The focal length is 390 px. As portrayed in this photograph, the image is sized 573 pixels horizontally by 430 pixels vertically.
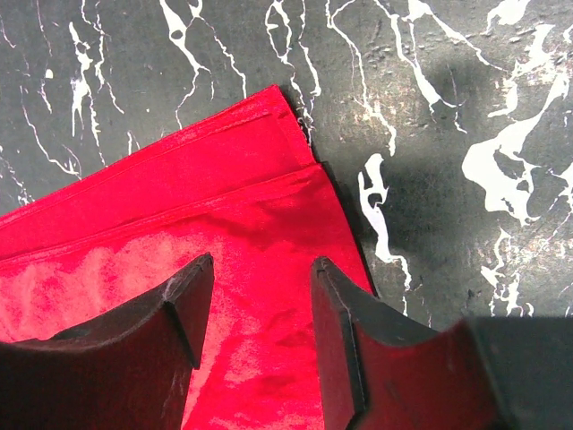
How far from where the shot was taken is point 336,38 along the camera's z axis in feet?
0.562

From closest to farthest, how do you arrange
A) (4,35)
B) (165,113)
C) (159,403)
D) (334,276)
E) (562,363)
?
(562,363)
(159,403)
(334,276)
(165,113)
(4,35)

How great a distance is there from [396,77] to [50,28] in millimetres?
202

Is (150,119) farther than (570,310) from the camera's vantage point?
Yes

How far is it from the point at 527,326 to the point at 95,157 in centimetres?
25.1

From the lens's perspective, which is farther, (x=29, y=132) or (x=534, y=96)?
(x=29, y=132)

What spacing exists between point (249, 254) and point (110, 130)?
0.113 m

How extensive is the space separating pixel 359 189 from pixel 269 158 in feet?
0.155

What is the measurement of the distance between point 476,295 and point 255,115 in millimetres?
134

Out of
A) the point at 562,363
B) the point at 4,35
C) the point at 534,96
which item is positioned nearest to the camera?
the point at 562,363

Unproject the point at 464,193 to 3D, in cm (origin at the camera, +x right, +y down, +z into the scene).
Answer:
(7.7, -0.9, 16.9)

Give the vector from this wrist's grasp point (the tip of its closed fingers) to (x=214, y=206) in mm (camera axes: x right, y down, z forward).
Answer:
(-29, -24, 64)

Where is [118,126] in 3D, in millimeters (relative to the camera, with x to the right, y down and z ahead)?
(-99, -52, 226)

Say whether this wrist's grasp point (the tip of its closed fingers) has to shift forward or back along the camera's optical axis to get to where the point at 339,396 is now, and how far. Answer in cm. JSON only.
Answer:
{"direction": "back", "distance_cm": 6.5}

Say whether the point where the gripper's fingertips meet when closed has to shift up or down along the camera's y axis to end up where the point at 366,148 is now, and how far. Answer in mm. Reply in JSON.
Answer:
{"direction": "up", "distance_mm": 50}

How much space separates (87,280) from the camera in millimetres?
263

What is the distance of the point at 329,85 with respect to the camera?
17.7 cm

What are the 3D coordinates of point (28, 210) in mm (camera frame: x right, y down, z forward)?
(-183, -3, 269)

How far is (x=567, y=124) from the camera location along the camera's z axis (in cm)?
15.0

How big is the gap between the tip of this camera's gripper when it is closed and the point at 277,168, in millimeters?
63

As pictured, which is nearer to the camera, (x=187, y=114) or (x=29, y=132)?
(x=187, y=114)

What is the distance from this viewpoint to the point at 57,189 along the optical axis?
25.7 centimetres

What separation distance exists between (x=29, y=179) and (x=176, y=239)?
0.128m

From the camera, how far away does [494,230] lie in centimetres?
16.8

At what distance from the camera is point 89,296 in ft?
0.875

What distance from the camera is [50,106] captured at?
0.790 feet

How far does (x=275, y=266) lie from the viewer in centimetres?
20.7
